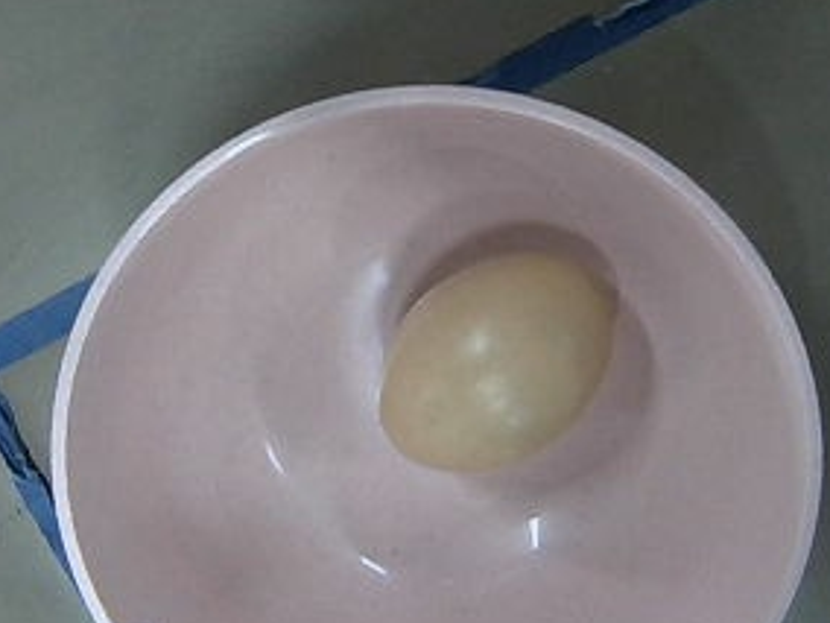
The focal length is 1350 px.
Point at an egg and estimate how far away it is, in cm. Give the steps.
Location: (501, 349)
Edges: (479, 469), (515, 256)
Apparent size = sqrt((515 - 479)**2 + (469 - 256)**2) = 216 px
Real size ~ 4.8 cm
Depth = focal length * real size / apparent size = 1350 * 4.8 / 216 = 30.0 cm
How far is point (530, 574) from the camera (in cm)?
32.2
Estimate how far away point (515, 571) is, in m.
0.323
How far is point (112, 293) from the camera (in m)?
0.260
